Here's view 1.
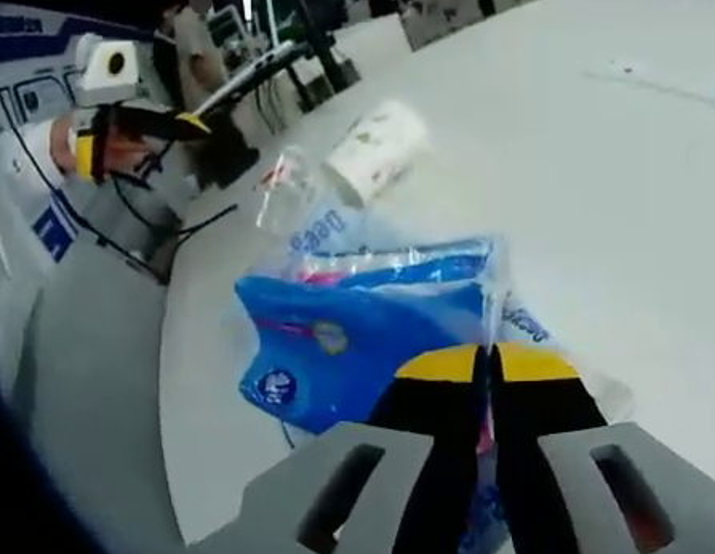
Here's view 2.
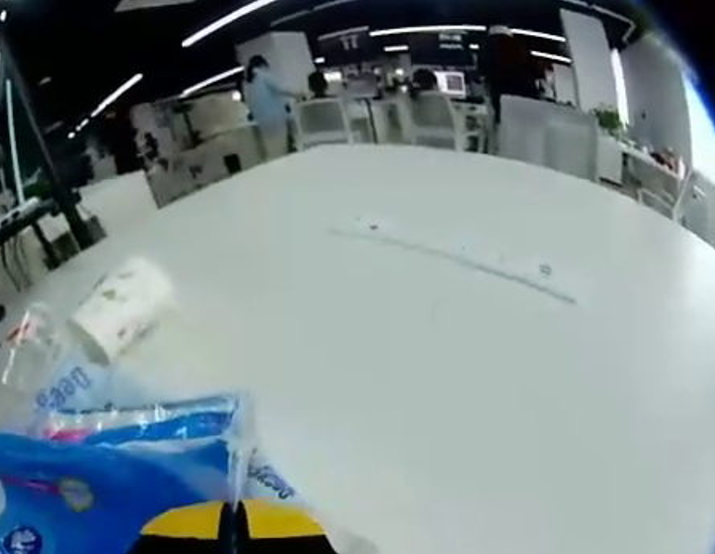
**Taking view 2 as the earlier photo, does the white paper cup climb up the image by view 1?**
yes

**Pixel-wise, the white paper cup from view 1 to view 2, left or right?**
left

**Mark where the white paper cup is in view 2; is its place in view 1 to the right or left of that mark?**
right

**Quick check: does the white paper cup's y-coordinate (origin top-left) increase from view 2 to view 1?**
no

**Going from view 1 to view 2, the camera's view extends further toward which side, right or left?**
right

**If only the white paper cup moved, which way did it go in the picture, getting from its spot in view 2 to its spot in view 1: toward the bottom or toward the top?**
toward the top

